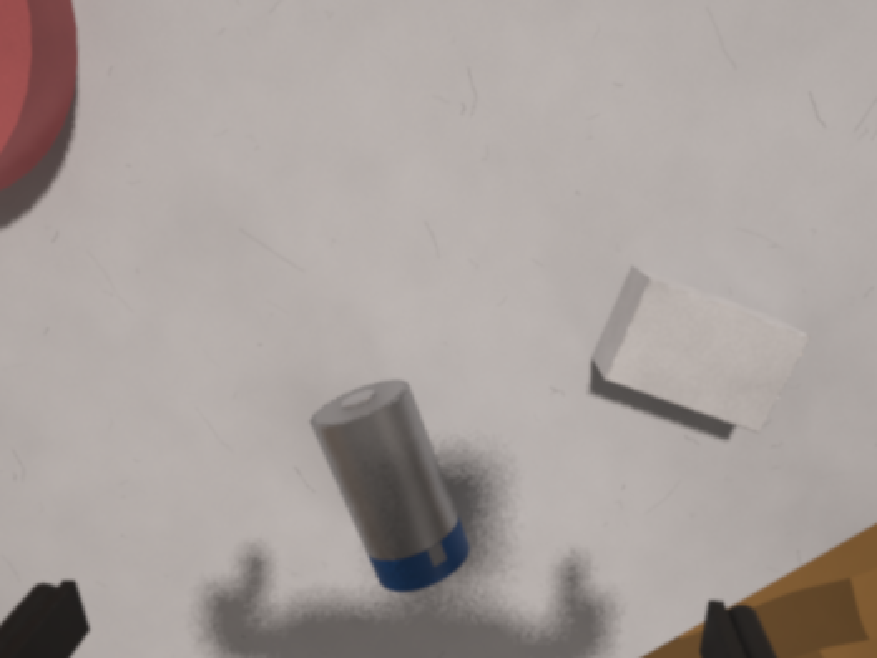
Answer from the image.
Say whether the arm needs to shift left or right to align with the spot at (140, 87). Answer in JSON.

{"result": "left"}

Find the gripper displacement, left-right and up-down in the camera view, that aligns it with the spot at (686, 10). [millimetres] A rough figure will do. Answer in JSON. Positive means right and down.

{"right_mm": 68, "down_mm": -94}

From the gripper's perspective, how far above or below its aim is the spot at (402, 225)? [millimetres] A rough figure will do. Answer in JSON. Count down as positive.

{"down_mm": -35}

How much up-down offset separates the spot at (140, 87) from the TCP's approach line in the tool frame? [millimetres] A rough figure will do. Answer in JSON. Use signs: + is down.

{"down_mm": -74}

After going 190 mm forward, am I still short of the spot at (686, 10)? Answer in JSON.

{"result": false}

What's the forward offset of the battery seen at (392, 486) from the fingertips along the tool axis? [millimetres] A rough figure will do. Answer in JSON.

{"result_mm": 96}

how far till the fingertips are even with the spot at (402, 225)
[millimetres] A rough figure will do. Answer in JSON.

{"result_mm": 135}

How deep is the spot at (140, 87) relative to the fingertips, in the gripper's pointing direction? [millimetres] A rough figure will do. Answer in JSON.

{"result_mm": 135}

